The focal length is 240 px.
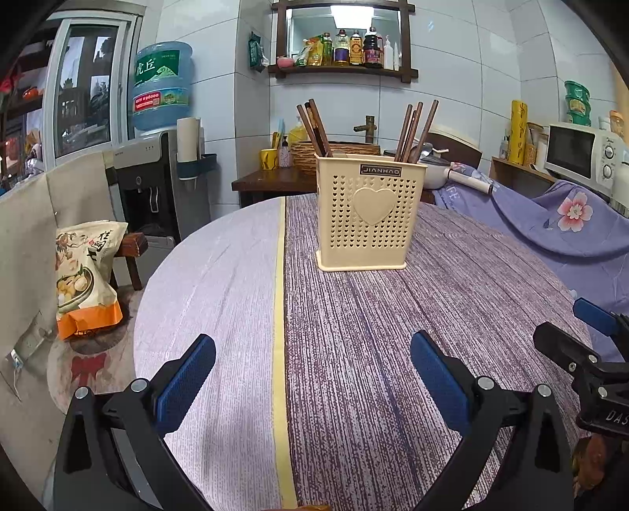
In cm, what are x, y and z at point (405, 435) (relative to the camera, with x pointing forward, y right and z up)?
(13.9, 6.9, -12.8)

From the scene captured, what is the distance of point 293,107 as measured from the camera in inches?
43.03

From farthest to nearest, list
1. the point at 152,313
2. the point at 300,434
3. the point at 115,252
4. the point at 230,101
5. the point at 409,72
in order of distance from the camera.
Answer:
1. the point at 409,72
2. the point at 230,101
3. the point at 115,252
4. the point at 152,313
5. the point at 300,434

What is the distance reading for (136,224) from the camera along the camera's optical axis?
840mm

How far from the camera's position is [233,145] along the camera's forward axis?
2.868 feet

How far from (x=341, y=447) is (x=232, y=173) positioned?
3.372 ft

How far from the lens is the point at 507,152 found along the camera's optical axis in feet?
2.87

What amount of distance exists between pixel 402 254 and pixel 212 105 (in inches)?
38.30

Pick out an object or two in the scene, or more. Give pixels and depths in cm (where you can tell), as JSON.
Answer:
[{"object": "water dispenser", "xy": [157, 188]}, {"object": "round table", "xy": [354, 334], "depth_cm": 23.5}, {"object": "yellow band", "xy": [280, 314]}, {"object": "cream perforated utensil holder", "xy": [370, 214], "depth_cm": 29.4}, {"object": "snack bag", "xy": [85, 275]}]

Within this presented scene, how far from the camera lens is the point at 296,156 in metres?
0.89

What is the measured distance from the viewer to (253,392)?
17.5cm

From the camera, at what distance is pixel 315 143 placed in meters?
0.30

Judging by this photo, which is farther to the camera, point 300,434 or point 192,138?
point 192,138

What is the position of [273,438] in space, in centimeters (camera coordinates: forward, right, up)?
(14.0, -3.0, -12.6)

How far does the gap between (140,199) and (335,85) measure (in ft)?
3.52

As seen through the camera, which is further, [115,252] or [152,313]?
[115,252]

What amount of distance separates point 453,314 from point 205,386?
0.28 meters

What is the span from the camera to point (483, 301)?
268mm
